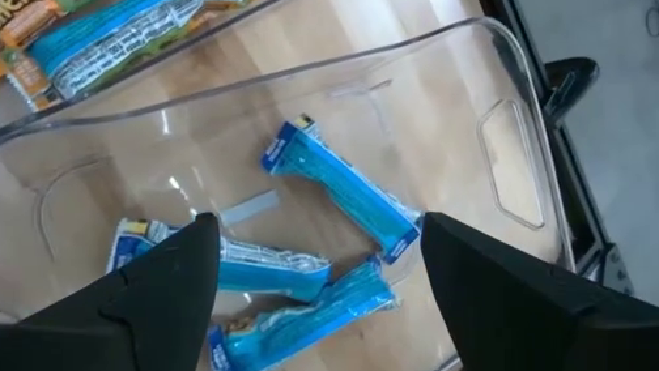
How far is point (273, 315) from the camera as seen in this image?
249 mm

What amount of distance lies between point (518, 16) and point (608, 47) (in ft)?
7.071

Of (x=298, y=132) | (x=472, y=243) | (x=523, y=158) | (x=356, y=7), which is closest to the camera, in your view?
(x=472, y=243)

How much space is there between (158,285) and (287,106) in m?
0.217

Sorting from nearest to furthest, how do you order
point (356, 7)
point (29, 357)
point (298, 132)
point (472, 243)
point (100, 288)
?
point (29, 357) < point (100, 288) < point (472, 243) < point (298, 132) < point (356, 7)

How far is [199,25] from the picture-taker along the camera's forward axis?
9.16 inches

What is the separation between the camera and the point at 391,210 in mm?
285

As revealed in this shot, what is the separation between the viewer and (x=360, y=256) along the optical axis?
0.989ft

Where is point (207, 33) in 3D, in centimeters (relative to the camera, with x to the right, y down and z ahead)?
(-7.2, -9.0, 24.3)

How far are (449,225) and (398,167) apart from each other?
224 mm

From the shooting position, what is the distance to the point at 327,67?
0.290m

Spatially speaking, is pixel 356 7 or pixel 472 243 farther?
pixel 356 7

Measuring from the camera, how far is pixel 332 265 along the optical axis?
290 mm

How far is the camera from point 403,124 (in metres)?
0.323

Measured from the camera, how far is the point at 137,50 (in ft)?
0.686

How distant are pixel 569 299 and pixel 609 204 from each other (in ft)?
7.752

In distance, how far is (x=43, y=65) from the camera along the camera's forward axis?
18.8cm

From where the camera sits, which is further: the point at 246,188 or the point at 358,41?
the point at 358,41

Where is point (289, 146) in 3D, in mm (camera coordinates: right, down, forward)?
(-23, -22, 246)

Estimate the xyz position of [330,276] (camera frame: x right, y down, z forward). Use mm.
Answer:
(0, 60, 287)

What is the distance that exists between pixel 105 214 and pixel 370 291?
0.523ft

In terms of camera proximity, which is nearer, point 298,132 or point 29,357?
point 29,357

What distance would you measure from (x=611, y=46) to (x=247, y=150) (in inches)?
94.80
